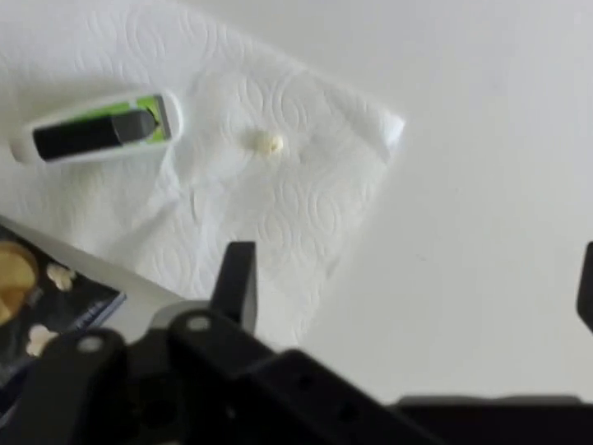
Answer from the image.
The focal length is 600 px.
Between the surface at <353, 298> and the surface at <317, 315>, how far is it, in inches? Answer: ~1.2 in
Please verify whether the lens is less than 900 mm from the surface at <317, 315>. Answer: yes
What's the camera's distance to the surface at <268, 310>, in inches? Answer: ~16.7 in
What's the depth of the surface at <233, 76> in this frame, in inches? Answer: ~16.2 in
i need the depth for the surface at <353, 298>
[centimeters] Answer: ~44.5 cm
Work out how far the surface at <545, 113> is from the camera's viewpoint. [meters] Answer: ~0.420 m
